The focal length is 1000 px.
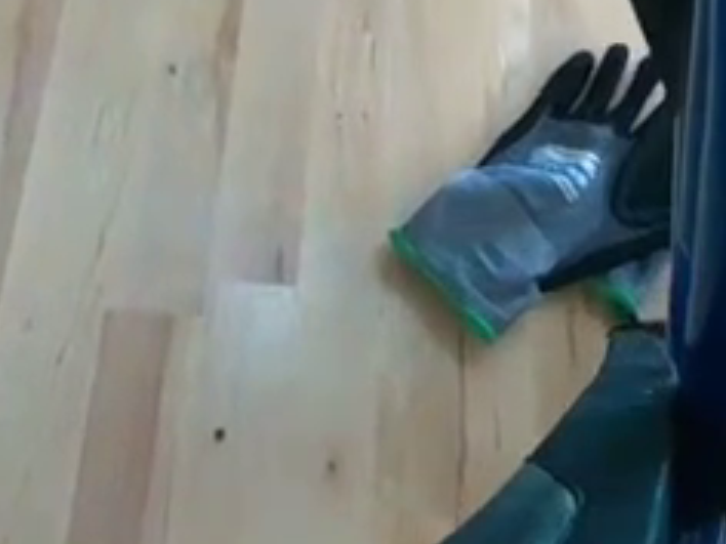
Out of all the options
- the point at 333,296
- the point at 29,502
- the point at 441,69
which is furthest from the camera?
the point at 441,69

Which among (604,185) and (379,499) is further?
(604,185)

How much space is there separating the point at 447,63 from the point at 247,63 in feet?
0.385

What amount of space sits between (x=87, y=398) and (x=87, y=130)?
13.6 centimetres

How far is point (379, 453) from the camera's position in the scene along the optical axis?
52.2 cm

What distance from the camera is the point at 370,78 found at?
0.594 metres

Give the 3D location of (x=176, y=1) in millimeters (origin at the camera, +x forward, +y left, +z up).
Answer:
(582, 99, 150)

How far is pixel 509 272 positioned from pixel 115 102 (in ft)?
0.722

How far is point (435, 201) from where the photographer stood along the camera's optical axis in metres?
0.540

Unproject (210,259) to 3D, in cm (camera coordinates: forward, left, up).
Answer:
(53.7, 7.3, 0.7)

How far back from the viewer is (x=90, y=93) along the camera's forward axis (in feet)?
1.814

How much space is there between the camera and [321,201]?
1.839ft

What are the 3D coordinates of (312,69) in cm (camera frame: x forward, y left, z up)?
(58.6, 2.7, 11.6)

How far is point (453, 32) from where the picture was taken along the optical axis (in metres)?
0.618

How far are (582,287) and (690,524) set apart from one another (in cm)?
50.0

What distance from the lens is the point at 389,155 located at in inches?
22.79

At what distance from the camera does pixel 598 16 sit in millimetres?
650

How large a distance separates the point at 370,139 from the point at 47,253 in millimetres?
173

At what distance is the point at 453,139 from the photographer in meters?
0.591

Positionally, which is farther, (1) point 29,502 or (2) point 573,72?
(2) point 573,72

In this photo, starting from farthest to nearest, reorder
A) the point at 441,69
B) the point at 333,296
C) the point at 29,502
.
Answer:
the point at 441,69 > the point at 333,296 > the point at 29,502

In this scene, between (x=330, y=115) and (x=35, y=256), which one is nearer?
(x=35, y=256)
